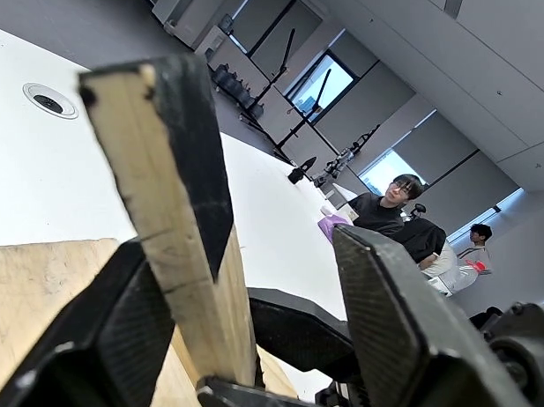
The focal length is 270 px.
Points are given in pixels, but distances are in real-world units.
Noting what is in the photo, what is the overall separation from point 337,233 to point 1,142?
1.027 ft

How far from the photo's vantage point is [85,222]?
0.816 ft

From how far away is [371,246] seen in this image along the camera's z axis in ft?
0.27

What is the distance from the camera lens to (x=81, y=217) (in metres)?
0.25

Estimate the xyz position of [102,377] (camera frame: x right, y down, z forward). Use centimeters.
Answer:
(-5.7, 5.9, 8.7)

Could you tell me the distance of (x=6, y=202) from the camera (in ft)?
0.69

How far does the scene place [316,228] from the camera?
856 mm

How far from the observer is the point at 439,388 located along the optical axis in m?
0.09

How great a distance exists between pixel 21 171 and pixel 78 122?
124 millimetres

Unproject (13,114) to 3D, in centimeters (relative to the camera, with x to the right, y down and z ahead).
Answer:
(-26.4, -9.1, 27.1)

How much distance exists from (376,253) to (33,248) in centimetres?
20.1

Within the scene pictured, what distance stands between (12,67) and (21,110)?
8.3cm

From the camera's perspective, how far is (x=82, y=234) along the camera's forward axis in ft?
0.78

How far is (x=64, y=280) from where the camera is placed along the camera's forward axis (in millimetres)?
166

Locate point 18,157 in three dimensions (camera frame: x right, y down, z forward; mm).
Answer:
(-234, -42, 244)

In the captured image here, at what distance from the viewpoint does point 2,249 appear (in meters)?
0.15
